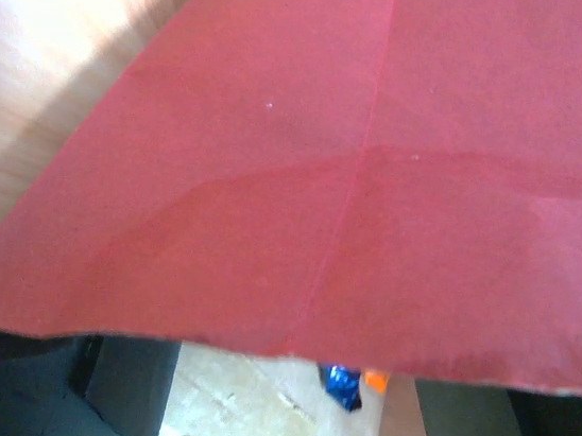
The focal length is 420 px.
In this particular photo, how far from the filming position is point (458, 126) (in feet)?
0.326

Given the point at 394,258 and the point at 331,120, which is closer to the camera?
the point at 394,258

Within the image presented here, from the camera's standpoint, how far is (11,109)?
0.314 ft

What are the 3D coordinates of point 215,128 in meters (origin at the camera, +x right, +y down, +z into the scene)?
(-0.018, -0.021, 0.097)

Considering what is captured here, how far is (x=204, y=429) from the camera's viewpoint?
16.5 cm

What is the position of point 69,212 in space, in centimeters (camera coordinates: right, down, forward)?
(-4.6, -0.1, 8.6)

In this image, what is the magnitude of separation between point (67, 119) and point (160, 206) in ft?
0.150

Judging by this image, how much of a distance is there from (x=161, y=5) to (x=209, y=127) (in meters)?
0.060

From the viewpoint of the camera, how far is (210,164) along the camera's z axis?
0.091m

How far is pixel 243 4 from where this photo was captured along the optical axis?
12.3 cm

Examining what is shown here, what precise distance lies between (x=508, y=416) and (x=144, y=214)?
7.6cm

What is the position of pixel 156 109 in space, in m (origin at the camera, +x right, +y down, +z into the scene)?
(-0.033, -0.027, 0.101)

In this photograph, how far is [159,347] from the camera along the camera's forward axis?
118 mm

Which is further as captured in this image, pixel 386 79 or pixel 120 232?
pixel 386 79

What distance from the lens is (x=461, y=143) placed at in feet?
0.315

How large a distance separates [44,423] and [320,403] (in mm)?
218

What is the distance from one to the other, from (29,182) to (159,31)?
0.056 m

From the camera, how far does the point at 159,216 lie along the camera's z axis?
8.4cm

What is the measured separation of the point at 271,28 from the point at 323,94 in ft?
0.100

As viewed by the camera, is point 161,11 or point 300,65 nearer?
point 300,65

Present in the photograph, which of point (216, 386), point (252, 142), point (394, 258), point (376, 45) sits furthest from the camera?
point (216, 386)

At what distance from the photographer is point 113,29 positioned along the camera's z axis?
11.6cm

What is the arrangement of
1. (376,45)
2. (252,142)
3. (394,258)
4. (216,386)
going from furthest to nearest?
(216,386), (376,45), (252,142), (394,258)
